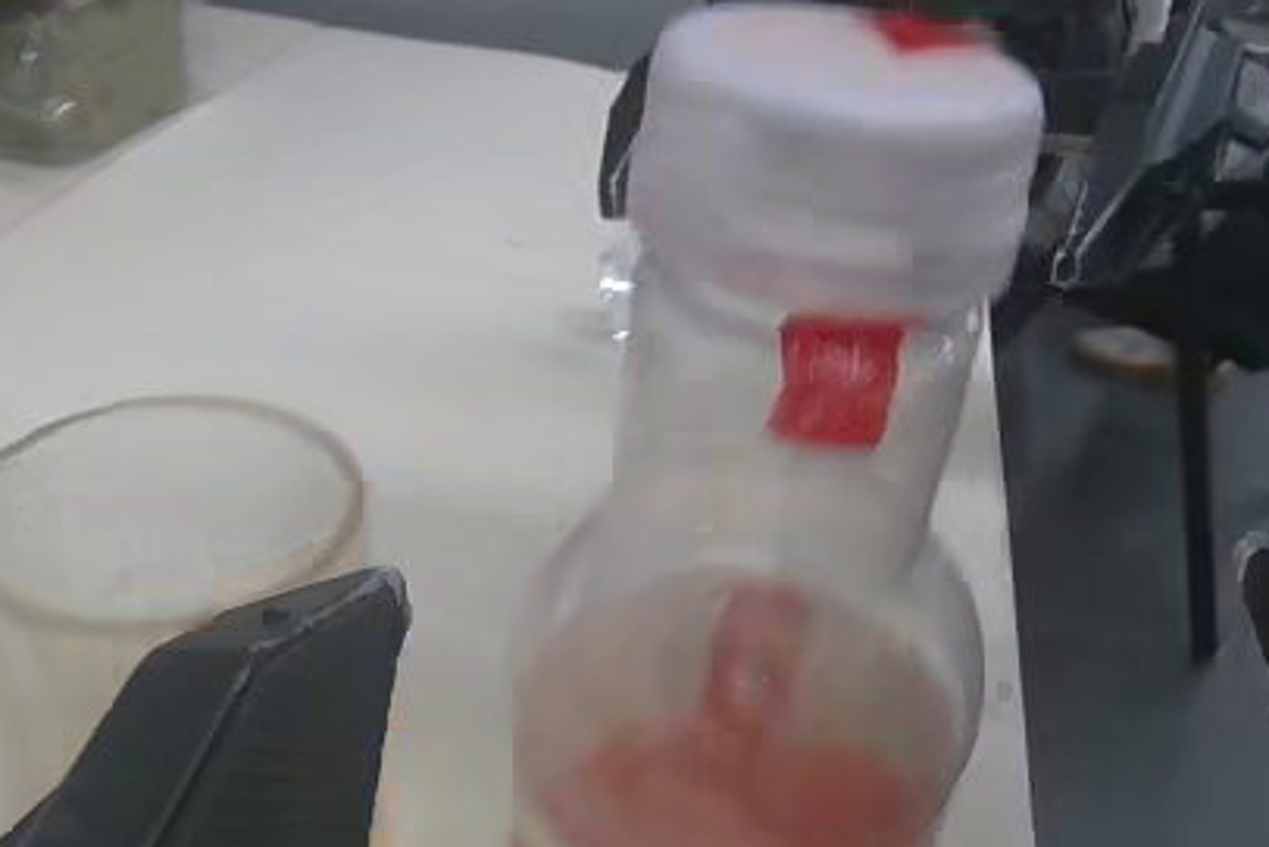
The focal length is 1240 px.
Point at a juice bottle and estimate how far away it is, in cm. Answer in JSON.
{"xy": [832, 607], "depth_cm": 14.0}
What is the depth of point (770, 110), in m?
0.109
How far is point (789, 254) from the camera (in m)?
0.114
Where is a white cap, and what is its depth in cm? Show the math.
Pixel: (832, 160)
Edge pixels: (641, 127), (1026, 195)
Span in the image = √((1026 − 641)² + (195 − 127)²) = 391 px
Real span ≈ 3.7 cm
Distance = focal length × real span / span in the image = 1240 × 3.7 / 391 = 11.7 cm
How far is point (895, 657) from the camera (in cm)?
14.3
